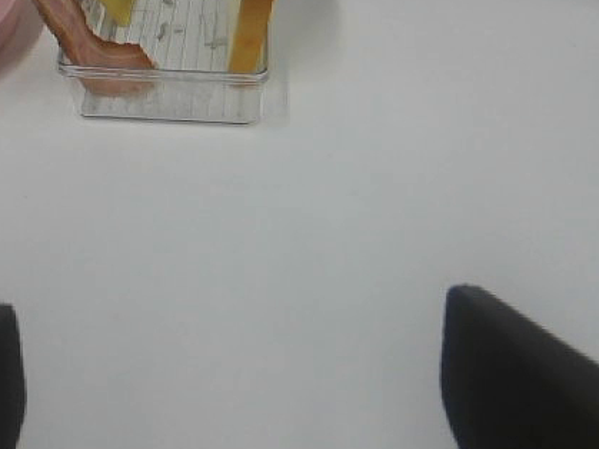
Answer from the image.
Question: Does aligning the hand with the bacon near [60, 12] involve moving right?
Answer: nope

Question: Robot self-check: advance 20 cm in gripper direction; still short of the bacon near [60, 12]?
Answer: yep

